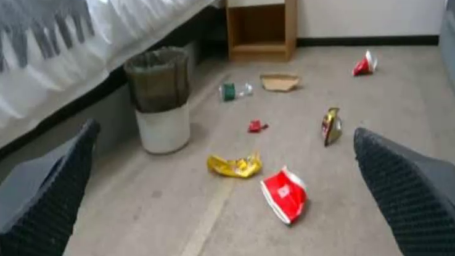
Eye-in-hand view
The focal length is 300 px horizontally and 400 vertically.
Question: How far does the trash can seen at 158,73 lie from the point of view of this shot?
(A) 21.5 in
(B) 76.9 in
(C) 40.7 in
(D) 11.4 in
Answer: (C)

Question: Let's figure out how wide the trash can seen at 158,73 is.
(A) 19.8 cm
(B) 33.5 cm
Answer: (A)

